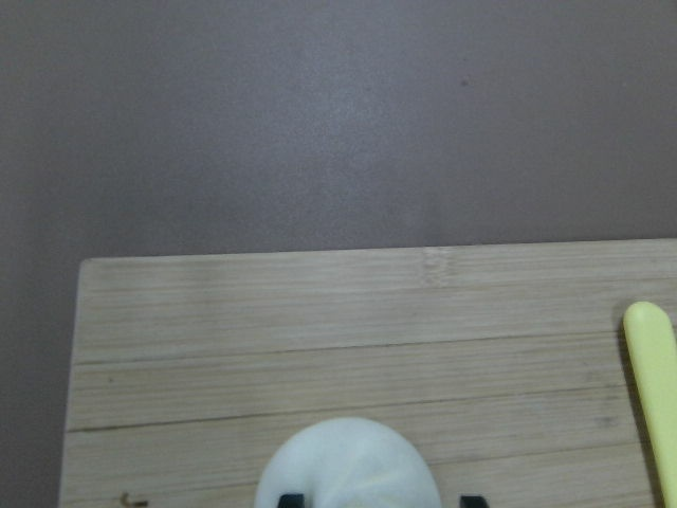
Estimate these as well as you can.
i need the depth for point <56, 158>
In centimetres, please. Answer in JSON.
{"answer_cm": 22.0}
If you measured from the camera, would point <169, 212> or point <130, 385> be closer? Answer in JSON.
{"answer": "point <130, 385>"}
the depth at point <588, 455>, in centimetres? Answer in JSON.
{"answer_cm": 19.0}
